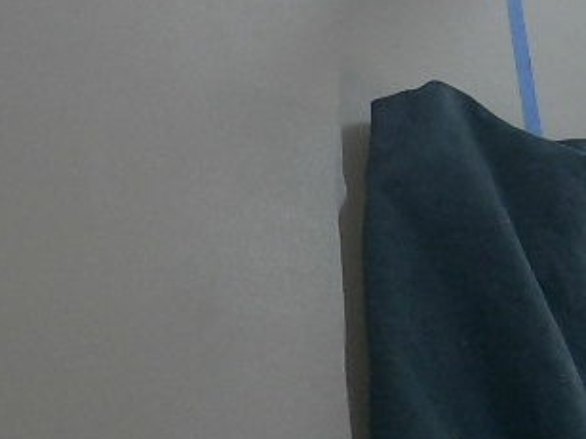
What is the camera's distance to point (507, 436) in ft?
1.21

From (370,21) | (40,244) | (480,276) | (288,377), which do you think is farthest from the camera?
(370,21)

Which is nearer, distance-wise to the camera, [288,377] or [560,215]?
[288,377]

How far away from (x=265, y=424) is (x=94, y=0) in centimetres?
19.2

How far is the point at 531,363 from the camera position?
371mm

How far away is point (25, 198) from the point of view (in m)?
0.33

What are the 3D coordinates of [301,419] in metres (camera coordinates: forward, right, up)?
(0.347, 0.003, -0.078)

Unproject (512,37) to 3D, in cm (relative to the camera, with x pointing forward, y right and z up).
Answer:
(47.3, 11.6, 9.7)

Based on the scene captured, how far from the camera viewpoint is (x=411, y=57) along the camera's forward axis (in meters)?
0.44

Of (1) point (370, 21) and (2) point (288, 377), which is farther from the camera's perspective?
(1) point (370, 21)

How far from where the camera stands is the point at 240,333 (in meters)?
0.35

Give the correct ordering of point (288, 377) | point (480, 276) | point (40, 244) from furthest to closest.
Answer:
point (480, 276)
point (288, 377)
point (40, 244)

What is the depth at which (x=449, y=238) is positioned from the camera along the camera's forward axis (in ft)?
1.28

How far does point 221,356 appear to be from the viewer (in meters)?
0.34

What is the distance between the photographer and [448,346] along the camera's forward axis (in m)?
0.38

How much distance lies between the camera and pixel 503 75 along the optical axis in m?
0.46

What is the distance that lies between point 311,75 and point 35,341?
0.581ft

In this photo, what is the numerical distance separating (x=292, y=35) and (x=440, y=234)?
115 millimetres

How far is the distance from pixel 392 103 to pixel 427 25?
56 mm

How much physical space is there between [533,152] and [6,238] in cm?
25.8

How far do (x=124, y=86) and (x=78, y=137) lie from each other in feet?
0.11

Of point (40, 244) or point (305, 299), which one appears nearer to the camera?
point (40, 244)

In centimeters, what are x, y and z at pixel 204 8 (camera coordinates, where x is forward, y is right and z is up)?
(39.7, -4.0, 9.6)
